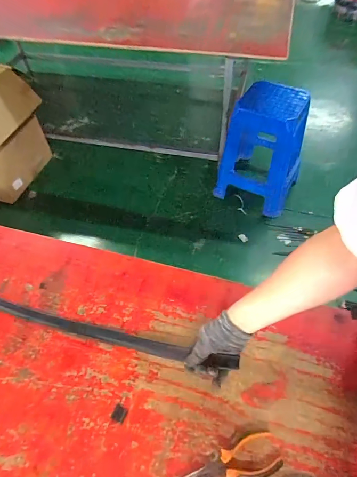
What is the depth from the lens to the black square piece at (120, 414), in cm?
55.7
